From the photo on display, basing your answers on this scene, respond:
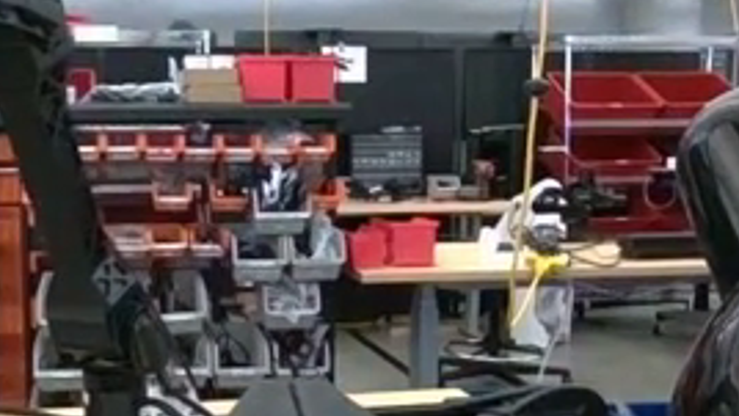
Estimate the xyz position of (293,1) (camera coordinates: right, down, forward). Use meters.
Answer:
(-0.419, -1.088, 4.783)

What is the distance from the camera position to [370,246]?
2.415 metres

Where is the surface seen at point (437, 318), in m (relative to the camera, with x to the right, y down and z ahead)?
(0.187, 0.331, 2.731)

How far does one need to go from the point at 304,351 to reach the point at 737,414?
2.101 metres

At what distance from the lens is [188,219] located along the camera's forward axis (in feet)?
7.415

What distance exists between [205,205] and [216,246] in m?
0.126

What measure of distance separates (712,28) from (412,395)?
16.019ft

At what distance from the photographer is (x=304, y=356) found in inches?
91.96

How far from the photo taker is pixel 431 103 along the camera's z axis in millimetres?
4200

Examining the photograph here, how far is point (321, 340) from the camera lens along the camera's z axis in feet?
7.800

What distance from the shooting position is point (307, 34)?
4.737 meters

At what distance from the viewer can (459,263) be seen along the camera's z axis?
2.514 m

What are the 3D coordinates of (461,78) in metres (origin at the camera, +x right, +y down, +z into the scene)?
(0.392, -0.584, 4.250)

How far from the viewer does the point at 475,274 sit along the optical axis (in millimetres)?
2417

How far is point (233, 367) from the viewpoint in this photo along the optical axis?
2.274 meters
